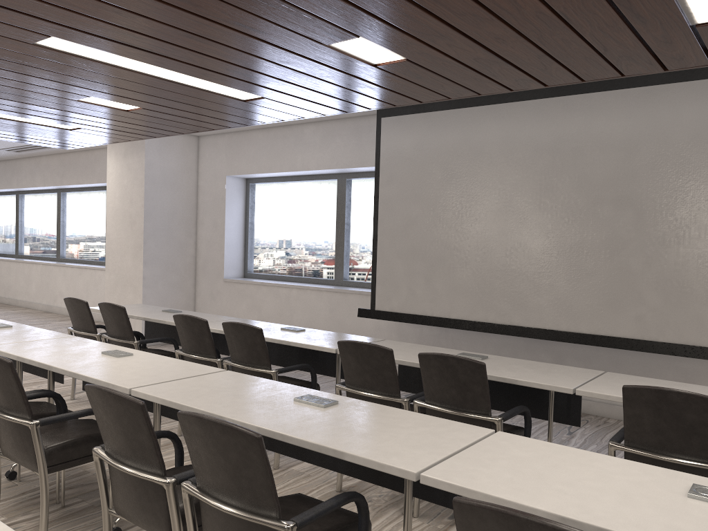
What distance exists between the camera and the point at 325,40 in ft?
9.87

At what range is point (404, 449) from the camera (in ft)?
6.80

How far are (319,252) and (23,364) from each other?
13.4 feet

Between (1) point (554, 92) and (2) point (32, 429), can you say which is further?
(1) point (554, 92)

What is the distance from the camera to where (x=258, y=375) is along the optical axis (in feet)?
13.1

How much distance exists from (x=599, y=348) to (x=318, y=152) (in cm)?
390

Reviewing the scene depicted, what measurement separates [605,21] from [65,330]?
8.86 meters

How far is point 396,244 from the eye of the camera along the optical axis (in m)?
6.02

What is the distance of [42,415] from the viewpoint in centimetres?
332

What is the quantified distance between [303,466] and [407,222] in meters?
2.72

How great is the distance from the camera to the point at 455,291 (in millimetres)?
5633

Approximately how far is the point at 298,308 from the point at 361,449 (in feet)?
18.6

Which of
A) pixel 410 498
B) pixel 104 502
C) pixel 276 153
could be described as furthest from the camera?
pixel 276 153

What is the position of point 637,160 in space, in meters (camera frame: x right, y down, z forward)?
(2.17, -0.81, 4.68)

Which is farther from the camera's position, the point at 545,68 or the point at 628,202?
the point at 628,202

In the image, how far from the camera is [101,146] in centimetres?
1016

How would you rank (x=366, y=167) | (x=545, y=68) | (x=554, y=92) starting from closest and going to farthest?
(x=545, y=68) → (x=554, y=92) → (x=366, y=167)

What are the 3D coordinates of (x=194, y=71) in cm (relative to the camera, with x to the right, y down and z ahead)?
(-95, -115, 364)

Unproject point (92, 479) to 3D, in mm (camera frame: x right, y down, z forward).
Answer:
(-1580, 1290, 3702)

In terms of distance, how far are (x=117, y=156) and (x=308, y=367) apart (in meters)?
5.71

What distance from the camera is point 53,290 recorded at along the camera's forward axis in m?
11.4

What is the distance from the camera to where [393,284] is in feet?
19.8
